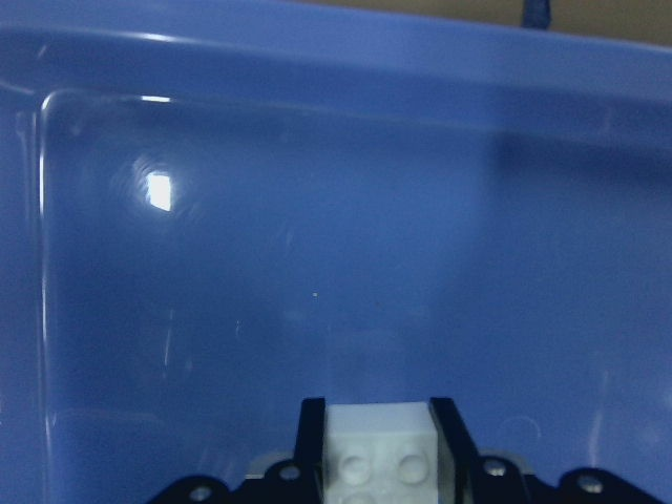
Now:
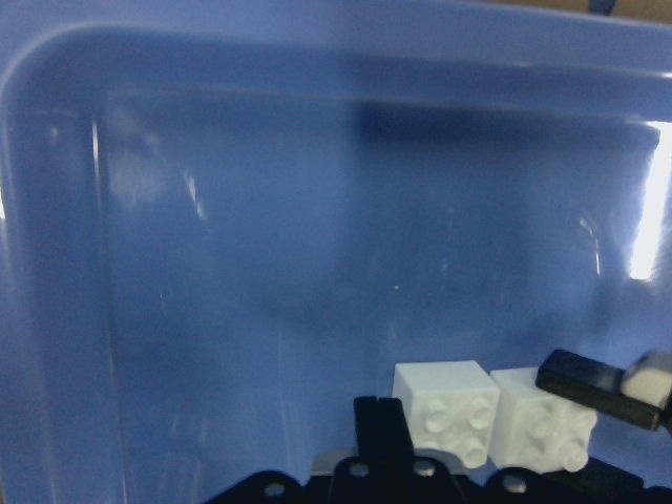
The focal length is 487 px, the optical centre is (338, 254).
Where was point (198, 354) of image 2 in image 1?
[122, 340]
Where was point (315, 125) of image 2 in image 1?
[238, 129]
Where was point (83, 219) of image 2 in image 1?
[21, 200]
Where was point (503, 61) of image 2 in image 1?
[388, 66]
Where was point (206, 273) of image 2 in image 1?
[131, 262]
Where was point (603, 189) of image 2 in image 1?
[546, 213]
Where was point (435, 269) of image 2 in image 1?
[359, 281]
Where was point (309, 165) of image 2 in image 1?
[231, 166]
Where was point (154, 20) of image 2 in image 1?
[59, 20]
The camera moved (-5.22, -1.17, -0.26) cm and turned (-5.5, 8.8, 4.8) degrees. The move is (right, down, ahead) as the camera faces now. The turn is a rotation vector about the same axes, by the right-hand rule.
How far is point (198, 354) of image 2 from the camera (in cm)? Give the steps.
In image 1: (122, 340)
Lens distortion: small
With the camera's turn undone = (122, 340) rotated by (5.5, -8.8, -4.8) degrees = (36, 320)
Parallax in x = 36 - 198 = -162 px
Pixels from centre = 36 - 338 = -302 px
Depth = (focal length * move right - pixels from centre * move ahead) / parallax = (487 * (-5.22) - (-302) * (-0.26)) / (-162) = (-2542.14 - 78.52) / (-162) = -2620.66 / (-162) = 16.2 cm
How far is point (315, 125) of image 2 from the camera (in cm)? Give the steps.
In image 1: (238, 129)
Lens distortion: small
With the camera's turn undone = (238, 129) rotated by (5.5, -8.8, -4.8) degrees = (139, 83)
Parallax in x = 139 - 315 = -176 px
Pixels from centre = 139 - 338 = -199 px
Depth = (focal length * move right - pixels from centre * move ahead) / parallax = (487 * (-5.22) - (-199) * (-0.26)) / (-176) = (-2542.14 - 51.74) / (-176) = -2593.88 / (-176) = 14.7 cm
